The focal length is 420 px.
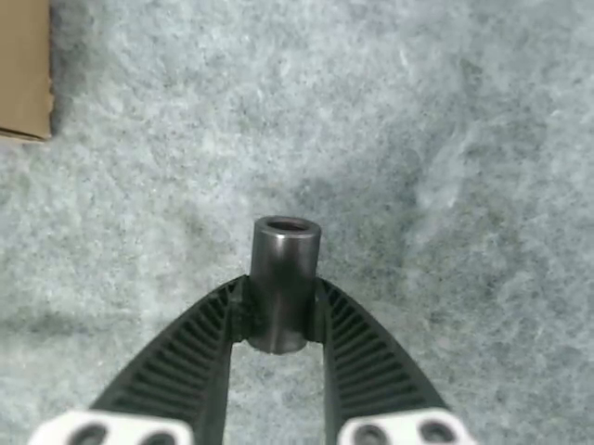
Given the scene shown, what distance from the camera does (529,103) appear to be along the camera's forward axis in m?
0.13

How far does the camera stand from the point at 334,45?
5.38 inches

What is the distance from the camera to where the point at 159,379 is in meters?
0.09

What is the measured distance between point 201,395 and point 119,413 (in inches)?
0.59

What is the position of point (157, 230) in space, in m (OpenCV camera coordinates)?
(-0.050, 0.003, 0.142)

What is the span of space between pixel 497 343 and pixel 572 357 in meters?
0.02

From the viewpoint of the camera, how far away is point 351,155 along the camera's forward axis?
0.14 m

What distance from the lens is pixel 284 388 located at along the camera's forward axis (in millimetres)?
140

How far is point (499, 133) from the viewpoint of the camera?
134mm

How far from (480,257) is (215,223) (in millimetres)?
87

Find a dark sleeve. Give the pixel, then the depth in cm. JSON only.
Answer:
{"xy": [285, 265], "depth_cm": 11.2}

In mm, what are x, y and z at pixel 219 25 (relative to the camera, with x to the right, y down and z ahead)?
(-28, -65, 139)

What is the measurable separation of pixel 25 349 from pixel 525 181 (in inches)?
6.97

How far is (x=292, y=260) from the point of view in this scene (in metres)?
0.11

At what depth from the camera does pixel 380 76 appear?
5.35 inches
